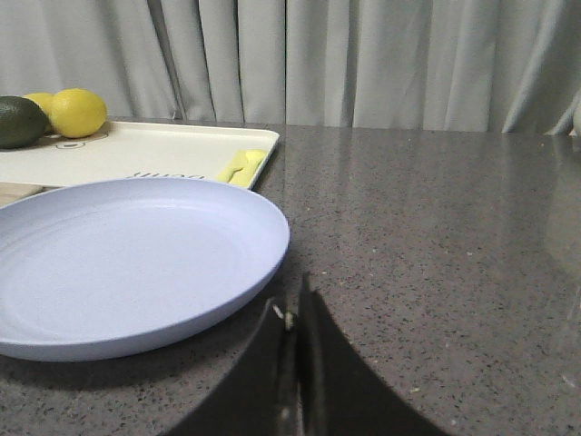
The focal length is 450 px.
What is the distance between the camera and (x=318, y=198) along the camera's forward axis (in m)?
0.447

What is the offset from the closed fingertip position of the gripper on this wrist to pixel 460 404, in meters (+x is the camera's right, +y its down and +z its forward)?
(0.079, 0.062, 0.098)

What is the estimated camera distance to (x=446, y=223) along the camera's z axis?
0.397 meters

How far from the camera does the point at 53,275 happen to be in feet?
1.025

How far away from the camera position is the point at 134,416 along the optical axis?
0.680ft

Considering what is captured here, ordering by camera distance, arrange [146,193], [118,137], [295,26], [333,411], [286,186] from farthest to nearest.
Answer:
[295,26]
[118,137]
[286,186]
[146,193]
[333,411]

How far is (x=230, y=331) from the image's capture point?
0.858ft

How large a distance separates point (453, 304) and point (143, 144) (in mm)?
460

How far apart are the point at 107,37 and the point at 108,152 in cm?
26.4

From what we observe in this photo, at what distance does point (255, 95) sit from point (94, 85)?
0.908ft

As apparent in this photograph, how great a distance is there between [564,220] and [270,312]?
39.6 centimetres

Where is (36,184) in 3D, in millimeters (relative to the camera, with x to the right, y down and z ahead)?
(-239, -22, 430)

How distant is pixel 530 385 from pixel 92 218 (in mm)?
335

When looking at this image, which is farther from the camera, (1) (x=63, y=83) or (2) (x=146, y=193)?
(1) (x=63, y=83)

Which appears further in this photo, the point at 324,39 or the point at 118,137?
the point at 324,39

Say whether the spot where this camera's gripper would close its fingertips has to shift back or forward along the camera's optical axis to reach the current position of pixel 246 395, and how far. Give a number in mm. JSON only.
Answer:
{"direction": "back", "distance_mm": 45}

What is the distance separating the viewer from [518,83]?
0.683m

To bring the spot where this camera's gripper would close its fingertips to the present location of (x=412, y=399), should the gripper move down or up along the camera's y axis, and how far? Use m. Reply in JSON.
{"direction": "down", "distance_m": 0.060}

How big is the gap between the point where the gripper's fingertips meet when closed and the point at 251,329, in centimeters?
15.4

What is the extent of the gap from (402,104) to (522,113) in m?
0.182

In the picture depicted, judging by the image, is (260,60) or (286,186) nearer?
(286,186)

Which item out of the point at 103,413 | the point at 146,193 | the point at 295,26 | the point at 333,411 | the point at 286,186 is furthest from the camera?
the point at 295,26

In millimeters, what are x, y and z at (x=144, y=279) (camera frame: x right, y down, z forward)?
(-99, 50, 310)

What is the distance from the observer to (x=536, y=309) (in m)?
0.284

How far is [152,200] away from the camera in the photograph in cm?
39.9

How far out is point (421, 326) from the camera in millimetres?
267

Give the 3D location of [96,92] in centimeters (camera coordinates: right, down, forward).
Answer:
(-32.5, -19.6, 76.7)
